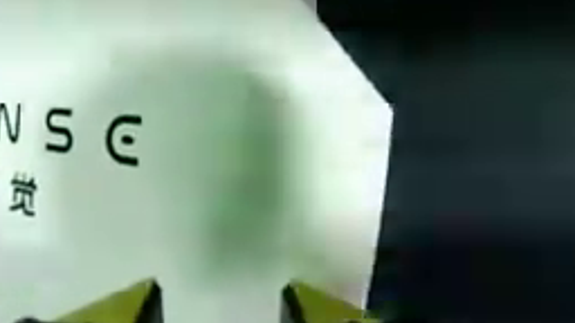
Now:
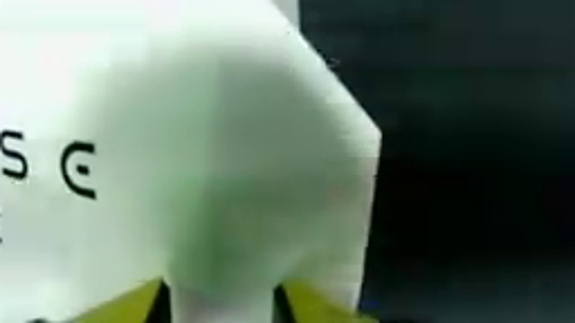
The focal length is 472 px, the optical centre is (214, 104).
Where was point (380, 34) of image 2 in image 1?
[379, 60]
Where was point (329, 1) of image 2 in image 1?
[338, 29]
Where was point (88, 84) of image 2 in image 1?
[142, 96]
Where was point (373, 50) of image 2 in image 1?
[373, 72]
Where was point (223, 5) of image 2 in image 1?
[262, 43]
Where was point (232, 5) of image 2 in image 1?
[269, 43]
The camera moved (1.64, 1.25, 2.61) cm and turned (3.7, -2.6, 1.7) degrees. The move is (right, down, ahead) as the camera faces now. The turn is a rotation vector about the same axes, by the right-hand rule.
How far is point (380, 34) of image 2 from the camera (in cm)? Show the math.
Match in image 1: (379, 60)
Lens distortion: too large to triangulate
Depth by eye ≈ 12.6 cm
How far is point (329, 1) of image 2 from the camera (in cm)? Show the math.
Match in image 1: (338, 29)
Lens distortion: small
With the camera's turn undone = (338, 29) rotated by (-3.7, 2.6, -1.7) degrees = (358, 55)
Parallax in y = 55 − 1 = 54 px
Pixels from centre = 55 − 104 = -49 px
Depth = (focal length × move down − pixels from centre × move ahead) / parallax = (472 × 1.25 − (-49) × 2.61) / 54 = (590 − (-127.89)) / 54 = 717.89 / 54 = 13.3 cm
